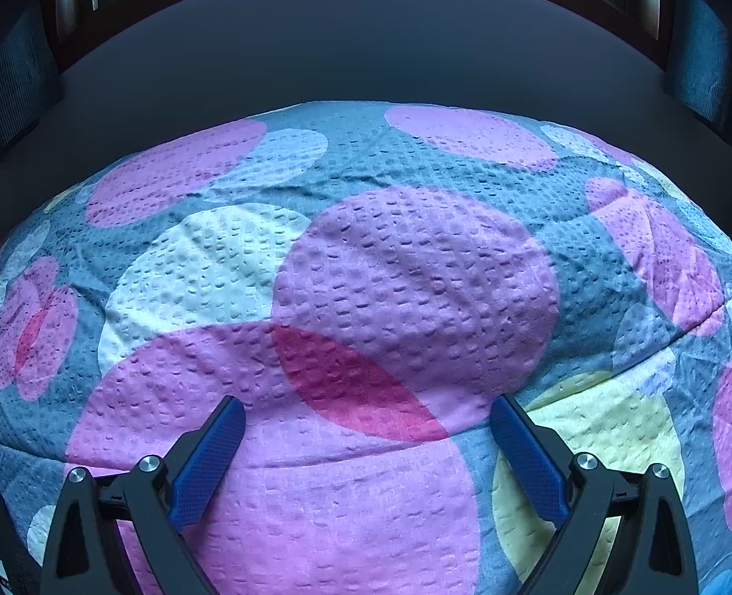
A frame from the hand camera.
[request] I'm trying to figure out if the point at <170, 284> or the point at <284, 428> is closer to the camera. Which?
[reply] the point at <284, 428>
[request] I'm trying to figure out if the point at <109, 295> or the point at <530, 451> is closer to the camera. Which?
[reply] the point at <530, 451>
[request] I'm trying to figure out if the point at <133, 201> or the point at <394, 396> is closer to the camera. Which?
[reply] the point at <394, 396>
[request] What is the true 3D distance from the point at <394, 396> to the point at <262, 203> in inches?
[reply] 5.0 inches
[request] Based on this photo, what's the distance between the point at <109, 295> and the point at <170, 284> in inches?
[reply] 1.8 inches
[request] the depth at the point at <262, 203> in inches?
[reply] 6.5 inches
